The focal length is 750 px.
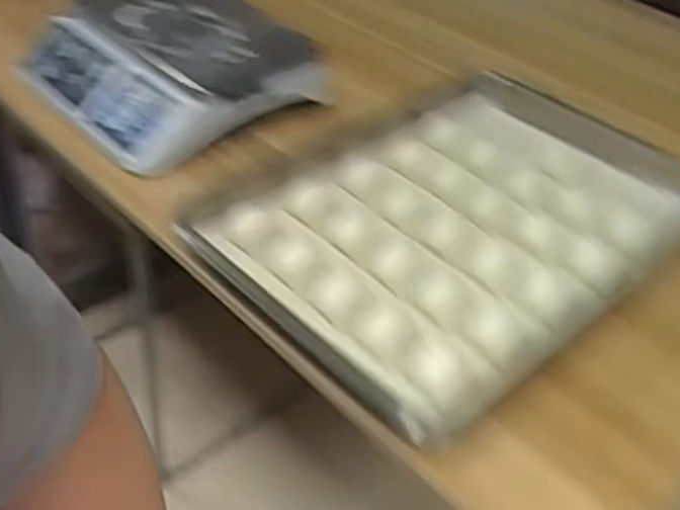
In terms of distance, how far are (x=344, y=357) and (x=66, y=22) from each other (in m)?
0.695

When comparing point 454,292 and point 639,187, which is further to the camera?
point 639,187

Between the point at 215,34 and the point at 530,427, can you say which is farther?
the point at 215,34

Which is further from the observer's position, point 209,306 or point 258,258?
point 209,306

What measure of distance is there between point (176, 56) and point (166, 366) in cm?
75.4

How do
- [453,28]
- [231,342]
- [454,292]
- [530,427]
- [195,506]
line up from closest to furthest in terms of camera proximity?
[530,427] → [454,292] → [195,506] → [453,28] → [231,342]

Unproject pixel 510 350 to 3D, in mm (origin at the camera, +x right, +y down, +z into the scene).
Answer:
(168, 94, 742)

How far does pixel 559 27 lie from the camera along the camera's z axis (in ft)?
4.775

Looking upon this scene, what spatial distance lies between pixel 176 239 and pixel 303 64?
0.367 m

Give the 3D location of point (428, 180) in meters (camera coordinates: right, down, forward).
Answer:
(0.115, -0.096, 0.972)

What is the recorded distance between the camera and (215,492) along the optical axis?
1431 millimetres

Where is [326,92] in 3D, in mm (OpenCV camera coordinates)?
(-20, -236, 1085)

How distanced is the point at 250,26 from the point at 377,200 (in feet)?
1.109

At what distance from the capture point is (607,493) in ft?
2.130

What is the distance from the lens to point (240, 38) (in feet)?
3.370

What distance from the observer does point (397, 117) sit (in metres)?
1.035

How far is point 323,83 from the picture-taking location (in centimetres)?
108.0

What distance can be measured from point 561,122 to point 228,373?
101.1cm

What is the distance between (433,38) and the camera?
155.6 centimetres

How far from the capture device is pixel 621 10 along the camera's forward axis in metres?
1.534

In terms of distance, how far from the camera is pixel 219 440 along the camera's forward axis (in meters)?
1.535

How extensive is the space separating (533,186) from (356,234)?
0.786ft

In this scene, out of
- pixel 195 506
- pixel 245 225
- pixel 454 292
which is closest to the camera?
pixel 454 292
